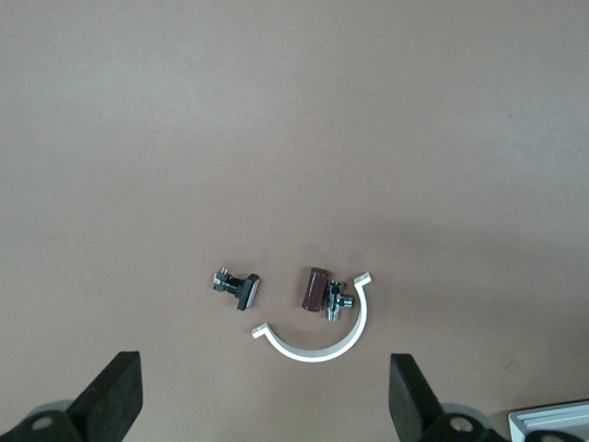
**Tell me the distance from the camera to the surface at (382, 316). [centimeters] Roughly is fine. Say it as you would aloud.**
sixty-five centimetres

**Could you work out the distance between the surface at (51, 432) and the surface at (382, 316), in centimeters? Roughly is fine. Say it as you would aloud.**
fifty-nine centimetres

**Find which of the surface at (199, 398) and the surface at (51, 432) lies farther from the camera.**
the surface at (199, 398)

**So how far away from us is the surface at (98, 197) in this picture, in centimeters? Roughly is fine. Say it as you would aloud.**
sixty-three centimetres

